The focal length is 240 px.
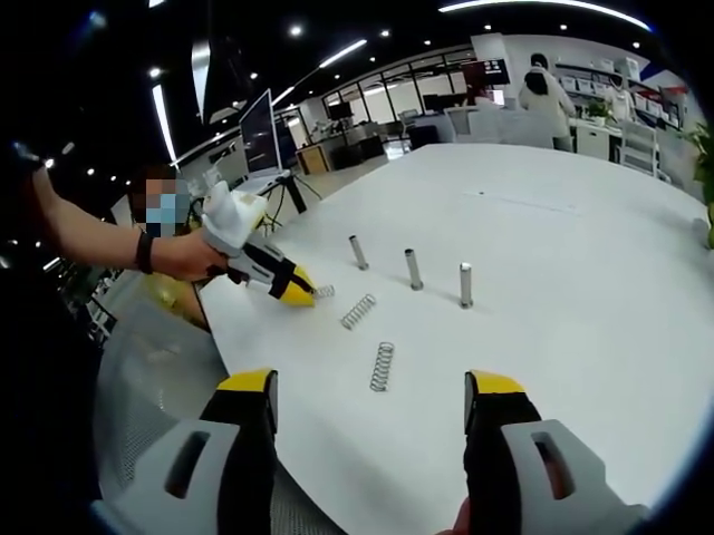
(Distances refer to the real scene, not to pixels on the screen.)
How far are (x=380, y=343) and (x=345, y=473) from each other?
0.482ft

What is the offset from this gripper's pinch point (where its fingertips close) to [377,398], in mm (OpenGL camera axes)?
(6, -60, -81)

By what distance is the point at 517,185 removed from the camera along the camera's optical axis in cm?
46.8

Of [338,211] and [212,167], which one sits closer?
[338,211]

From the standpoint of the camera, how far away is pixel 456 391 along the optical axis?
0.186 metres

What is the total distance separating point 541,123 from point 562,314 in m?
1.169

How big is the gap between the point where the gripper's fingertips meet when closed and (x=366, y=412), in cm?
10.1

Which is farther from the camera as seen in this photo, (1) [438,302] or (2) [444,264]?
(2) [444,264]

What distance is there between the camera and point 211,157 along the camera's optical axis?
4281mm

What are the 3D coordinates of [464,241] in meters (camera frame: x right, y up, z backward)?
(0.158, 0.051, -0.359)

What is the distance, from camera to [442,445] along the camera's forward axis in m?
0.152

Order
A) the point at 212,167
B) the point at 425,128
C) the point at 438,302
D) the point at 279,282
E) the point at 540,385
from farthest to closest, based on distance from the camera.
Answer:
the point at 212,167 → the point at 425,128 → the point at 279,282 → the point at 438,302 → the point at 540,385

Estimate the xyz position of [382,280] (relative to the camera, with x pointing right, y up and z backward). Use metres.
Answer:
(0.022, -0.011, -0.345)

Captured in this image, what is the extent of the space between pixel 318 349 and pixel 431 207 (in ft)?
1.208

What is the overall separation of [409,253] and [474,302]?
0.098 metres

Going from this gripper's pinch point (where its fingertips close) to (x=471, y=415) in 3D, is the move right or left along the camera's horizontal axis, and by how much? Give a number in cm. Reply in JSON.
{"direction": "right", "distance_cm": 3.2}

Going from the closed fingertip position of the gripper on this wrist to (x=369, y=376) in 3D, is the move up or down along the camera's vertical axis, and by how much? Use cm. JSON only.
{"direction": "down", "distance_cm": 4.6}

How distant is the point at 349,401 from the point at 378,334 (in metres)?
0.087

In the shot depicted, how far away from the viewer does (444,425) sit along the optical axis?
0.165 meters

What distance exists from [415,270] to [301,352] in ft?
0.580

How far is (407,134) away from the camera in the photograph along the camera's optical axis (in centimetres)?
426.6

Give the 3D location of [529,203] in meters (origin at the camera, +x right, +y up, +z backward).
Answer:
(0.337, 0.144, -0.392)

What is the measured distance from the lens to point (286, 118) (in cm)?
479.3

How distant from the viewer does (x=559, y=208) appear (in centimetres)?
34.6

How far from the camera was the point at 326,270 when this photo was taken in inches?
16.16

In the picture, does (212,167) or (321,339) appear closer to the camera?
(321,339)

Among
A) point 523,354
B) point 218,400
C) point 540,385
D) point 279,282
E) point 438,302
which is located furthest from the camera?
point 279,282
